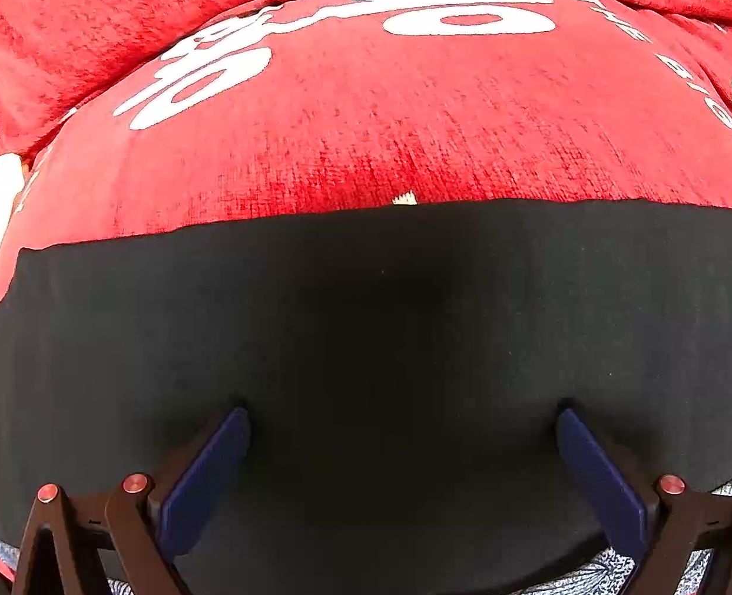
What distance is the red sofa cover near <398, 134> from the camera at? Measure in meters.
0.149
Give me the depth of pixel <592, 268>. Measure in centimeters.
9.9
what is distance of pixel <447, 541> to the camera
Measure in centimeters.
8.8
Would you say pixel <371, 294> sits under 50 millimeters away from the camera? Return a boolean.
false
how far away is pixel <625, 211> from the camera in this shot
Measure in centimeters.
10.2
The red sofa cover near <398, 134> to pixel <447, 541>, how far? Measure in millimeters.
157
